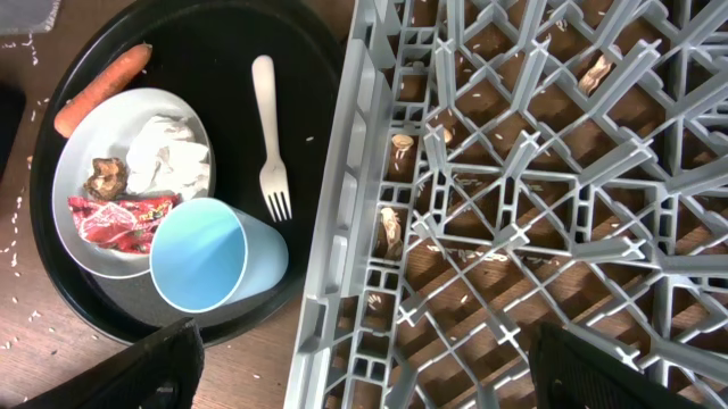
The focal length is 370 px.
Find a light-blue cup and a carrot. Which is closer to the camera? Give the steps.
Light-blue cup: pixel (218, 257), depth ≈ 30.8 cm
Carrot: pixel (112, 80), depth ≈ 38.0 cm
Comparison: 30.8 < 38.0
Closer: light-blue cup
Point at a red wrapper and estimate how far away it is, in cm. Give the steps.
Position in the image: (117, 223)
Opposite edges: (123, 201), (124, 252)
Apparent span = √((124 − 123)² + (252 − 201)²) = 51 px
Real span ≈ 5.0 cm
Depth = focal length × real span ÷ apparent span = 370 × 5.0 ÷ 51 = 36.3 cm
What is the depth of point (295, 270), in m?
0.32
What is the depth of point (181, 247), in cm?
27.6
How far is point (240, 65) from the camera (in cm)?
36.7
